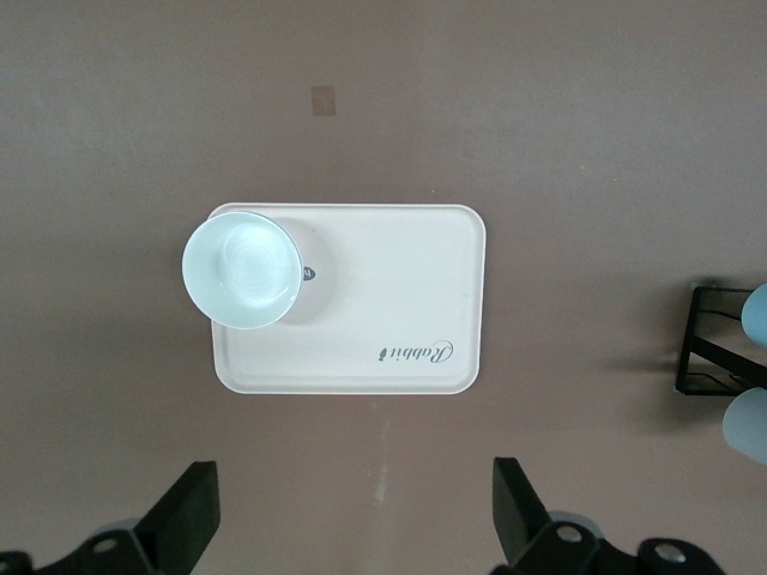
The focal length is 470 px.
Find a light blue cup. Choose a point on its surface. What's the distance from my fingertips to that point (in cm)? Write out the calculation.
Where the fingertips would meet: at (358, 468), depth ≈ 16.4 cm
Light blue cup: at (241, 266), depth ≈ 50.8 cm
Ahead = object depth - fingertip depth = 50.8 - 16.4 = 34.4 cm
Right of the fingertips ≈ -14.9 cm
Down from the fingertips ≈ -9.1 cm
Total distance = sqrt(ahead^2 + right^2 + down^2) = sqrt(34.4^2 + (-14.9)^2 + (-9.1)^2) = 38.6 cm
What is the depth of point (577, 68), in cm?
48.2
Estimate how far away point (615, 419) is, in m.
0.569
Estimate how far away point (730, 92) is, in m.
0.488
